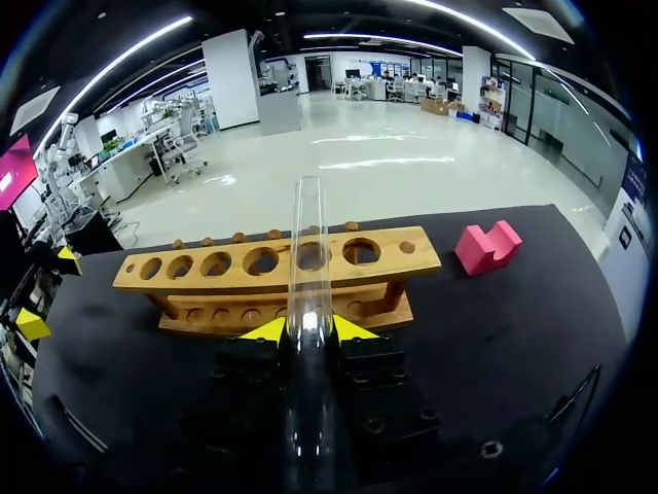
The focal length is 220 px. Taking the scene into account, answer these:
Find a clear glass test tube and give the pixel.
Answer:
(306, 258)

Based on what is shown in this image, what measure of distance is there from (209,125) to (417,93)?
5.742 metres

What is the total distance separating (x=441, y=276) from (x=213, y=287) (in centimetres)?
20.9

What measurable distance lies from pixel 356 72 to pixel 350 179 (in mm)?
5442

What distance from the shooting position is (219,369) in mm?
65

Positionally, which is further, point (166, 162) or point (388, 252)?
point (166, 162)

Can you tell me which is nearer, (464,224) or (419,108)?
(464,224)

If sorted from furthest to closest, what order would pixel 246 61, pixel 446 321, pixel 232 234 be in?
pixel 246 61 > pixel 232 234 > pixel 446 321

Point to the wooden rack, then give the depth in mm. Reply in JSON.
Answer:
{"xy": [279, 270], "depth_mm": 116}

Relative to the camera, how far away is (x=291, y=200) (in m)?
1.812

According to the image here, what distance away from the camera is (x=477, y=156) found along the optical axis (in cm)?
243.0

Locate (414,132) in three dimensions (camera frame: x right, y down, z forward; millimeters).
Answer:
(1665, -1808, 3063)

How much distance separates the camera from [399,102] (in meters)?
5.087

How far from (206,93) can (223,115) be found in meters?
0.970

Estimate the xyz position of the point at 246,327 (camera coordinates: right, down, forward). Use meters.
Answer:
(-0.058, 0.074, 0.166)

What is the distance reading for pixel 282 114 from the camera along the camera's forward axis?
313.5 centimetres

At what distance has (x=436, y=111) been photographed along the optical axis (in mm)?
4286

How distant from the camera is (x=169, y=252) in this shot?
136mm

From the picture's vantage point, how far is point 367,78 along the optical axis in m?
4.973
